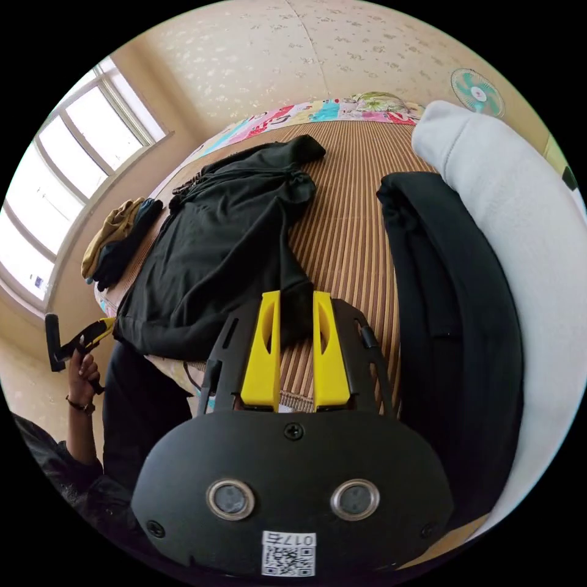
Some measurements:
Checking: how far is pixel (326, 158) from my camera right now?
Answer:
About 28 centimeters
From this vantage point, how far off is pixel (342, 262)?
Answer:
About 18 centimeters
Check if pixel (369, 197) is closer to camera than pixel (394, 267).
Answer:
No
Check which of pixel (317, 148) and pixel (298, 239) is farther from the camera.
Answer:
Pixel (317, 148)
